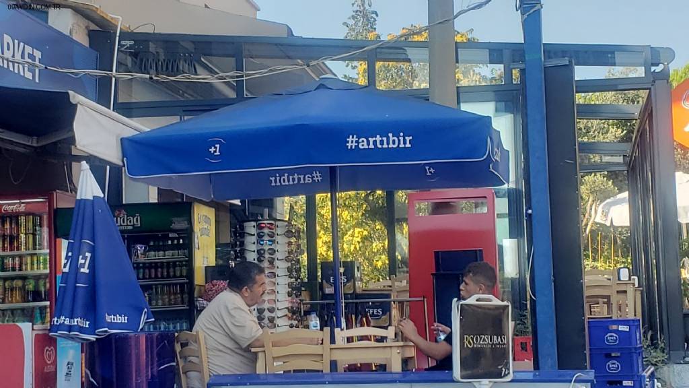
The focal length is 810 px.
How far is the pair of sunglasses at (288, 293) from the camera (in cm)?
997.7
